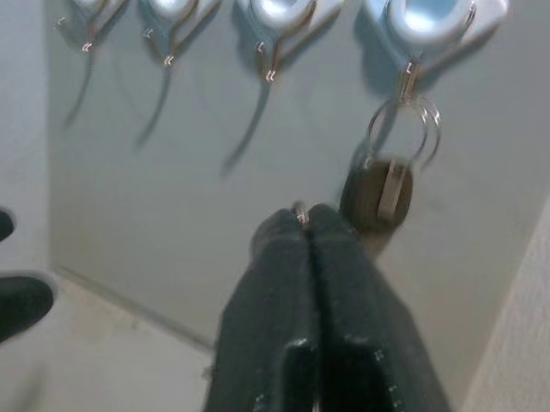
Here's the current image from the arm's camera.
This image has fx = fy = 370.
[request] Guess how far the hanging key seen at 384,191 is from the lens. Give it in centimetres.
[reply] 14.0
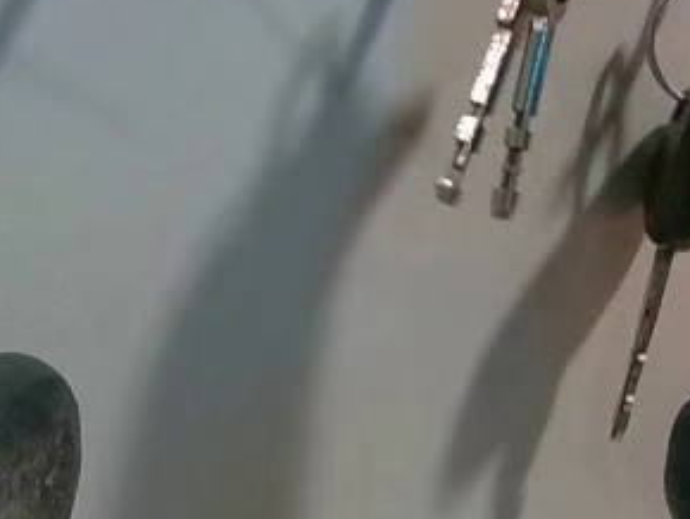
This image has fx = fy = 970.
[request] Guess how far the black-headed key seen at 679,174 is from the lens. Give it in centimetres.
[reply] 19.9
